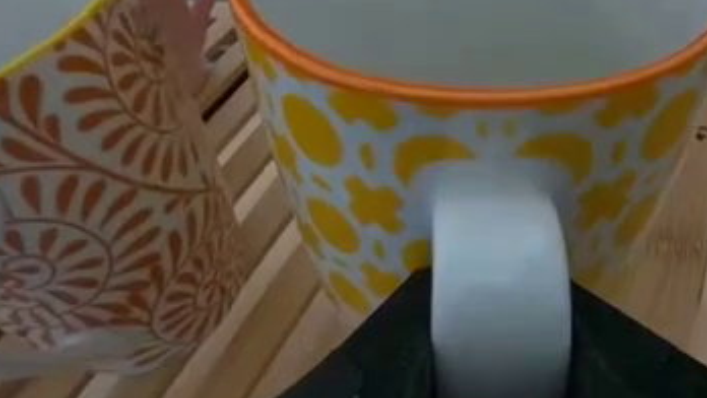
Input: Give the pixel coordinates of an orange-patterned mug. If it isn't there, say None.
Output: (1, 165)
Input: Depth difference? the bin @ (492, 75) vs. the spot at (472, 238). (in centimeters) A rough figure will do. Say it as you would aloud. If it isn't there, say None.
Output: None
Input: How far is the spot at (433, 49) from where the picture was taken (centimeters)? A rough figure will do. Say it as you would aloud.
Output: Fifteen centimetres.
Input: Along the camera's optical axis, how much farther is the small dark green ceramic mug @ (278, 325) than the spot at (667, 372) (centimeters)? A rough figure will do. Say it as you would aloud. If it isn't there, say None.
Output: None
